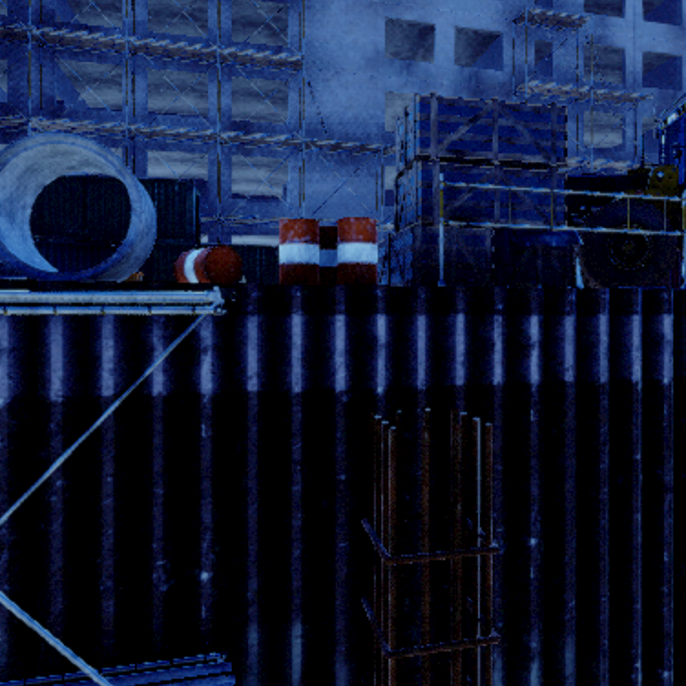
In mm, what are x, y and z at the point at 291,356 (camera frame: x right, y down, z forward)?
(-566, 140, 6826)

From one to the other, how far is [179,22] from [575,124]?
77.0 ft

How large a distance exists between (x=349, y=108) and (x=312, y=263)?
2549 cm

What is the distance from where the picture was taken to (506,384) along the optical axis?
737cm

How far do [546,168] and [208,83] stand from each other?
1002 inches

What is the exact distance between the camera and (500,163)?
8125mm

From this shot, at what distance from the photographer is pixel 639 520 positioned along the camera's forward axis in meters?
7.69

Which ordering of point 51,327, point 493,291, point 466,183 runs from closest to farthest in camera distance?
point 51,327 → point 493,291 → point 466,183

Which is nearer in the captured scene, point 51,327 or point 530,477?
point 51,327

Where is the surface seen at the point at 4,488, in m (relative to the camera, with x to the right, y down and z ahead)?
(-3.44, 1.47, 6.41)

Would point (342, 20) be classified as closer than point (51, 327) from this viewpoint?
No

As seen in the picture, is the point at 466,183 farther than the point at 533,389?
Yes

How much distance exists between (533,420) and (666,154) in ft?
31.9

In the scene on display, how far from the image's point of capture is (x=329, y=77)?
30.3 metres

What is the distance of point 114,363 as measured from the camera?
257 inches

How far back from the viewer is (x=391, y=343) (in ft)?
23.2

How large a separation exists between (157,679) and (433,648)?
4.95m

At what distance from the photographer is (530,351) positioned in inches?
287

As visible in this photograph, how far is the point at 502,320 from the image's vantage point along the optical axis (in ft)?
23.8

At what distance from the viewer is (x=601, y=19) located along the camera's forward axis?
107 feet

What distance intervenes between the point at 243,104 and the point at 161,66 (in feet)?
21.8

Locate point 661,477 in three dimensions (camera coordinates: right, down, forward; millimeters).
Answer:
(4371, 1819, 7714)

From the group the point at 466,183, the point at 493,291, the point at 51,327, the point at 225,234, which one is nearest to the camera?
the point at 51,327
